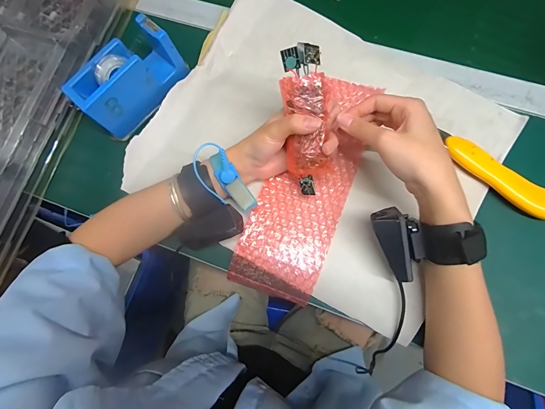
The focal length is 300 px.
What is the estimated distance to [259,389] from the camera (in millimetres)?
330

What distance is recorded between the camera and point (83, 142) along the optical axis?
0.418m

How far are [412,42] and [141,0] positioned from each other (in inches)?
15.70

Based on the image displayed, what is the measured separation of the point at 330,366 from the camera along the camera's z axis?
1.632ft

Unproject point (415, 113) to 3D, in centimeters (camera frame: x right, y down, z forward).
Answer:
(12.6, -8.0, 25.9)

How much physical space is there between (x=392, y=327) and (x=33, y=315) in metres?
0.328

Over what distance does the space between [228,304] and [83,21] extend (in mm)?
490

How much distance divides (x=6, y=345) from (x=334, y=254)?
0.964 feet

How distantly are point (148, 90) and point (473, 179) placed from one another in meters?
0.409

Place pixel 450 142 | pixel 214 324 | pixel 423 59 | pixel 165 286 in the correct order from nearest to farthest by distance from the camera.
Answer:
pixel 450 142 → pixel 423 59 → pixel 214 324 → pixel 165 286

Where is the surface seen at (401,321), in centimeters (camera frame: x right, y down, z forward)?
(13.4, 12.2, 30.7)

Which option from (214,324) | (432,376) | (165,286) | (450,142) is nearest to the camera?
(432,376)

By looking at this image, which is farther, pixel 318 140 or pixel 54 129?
pixel 54 129

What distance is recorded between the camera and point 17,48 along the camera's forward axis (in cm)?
39.6

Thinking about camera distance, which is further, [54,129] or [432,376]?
[54,129]

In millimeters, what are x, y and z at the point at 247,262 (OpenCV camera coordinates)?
(-29, 67, 342)

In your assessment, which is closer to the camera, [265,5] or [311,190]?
[311,190]

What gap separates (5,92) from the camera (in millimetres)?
389

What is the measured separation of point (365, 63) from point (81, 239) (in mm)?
390

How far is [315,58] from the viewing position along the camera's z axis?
0.273m

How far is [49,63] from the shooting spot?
36.5 centimetres

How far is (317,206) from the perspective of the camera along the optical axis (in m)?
0.349

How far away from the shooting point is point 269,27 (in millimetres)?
394
